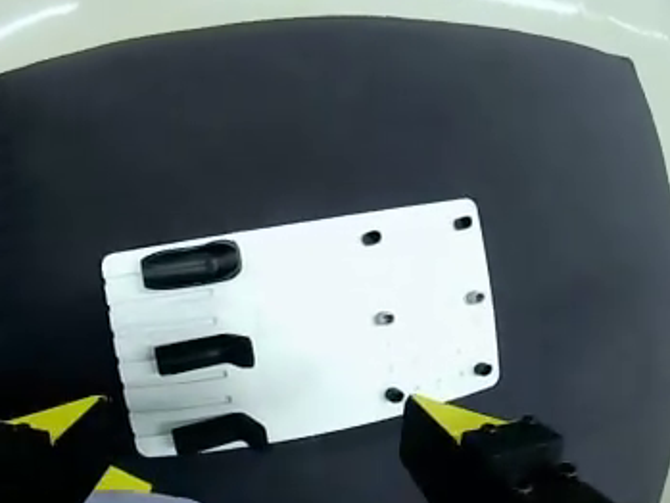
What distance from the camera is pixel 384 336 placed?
0.297 meters

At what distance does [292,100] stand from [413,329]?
20.1cm

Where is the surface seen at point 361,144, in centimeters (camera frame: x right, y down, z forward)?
(2.3, -8.4, 31.5)

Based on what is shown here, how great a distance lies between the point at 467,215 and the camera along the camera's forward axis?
1.044 feet

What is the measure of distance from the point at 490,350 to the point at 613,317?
0.580 feet

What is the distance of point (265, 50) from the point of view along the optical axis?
0.308 meters

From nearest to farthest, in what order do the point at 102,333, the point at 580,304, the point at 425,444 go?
the point at 425,444
the point at 102,333
the point at 580,304

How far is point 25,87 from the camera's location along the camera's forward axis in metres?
0.260

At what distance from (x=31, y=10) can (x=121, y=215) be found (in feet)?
0.851

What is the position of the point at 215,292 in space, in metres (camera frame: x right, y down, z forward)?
(-0.083, 0.029, 0.275)

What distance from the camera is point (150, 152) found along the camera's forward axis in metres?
0.279

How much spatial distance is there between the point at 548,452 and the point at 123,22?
1.321 feet

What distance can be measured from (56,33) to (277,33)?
0.209 meters

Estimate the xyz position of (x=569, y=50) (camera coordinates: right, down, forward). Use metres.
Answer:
(0.291, -0.237, 0.386)

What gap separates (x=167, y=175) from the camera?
280 mm

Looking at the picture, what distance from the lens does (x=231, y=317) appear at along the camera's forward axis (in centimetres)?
27.5

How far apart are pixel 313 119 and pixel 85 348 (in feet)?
0.817

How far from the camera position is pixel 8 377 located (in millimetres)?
234

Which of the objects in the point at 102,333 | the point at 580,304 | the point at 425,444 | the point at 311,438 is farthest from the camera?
the point at 580,304

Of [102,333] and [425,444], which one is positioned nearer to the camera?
[425,444]

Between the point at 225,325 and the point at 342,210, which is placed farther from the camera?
the point at 342,210

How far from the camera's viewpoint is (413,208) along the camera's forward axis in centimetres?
31.4
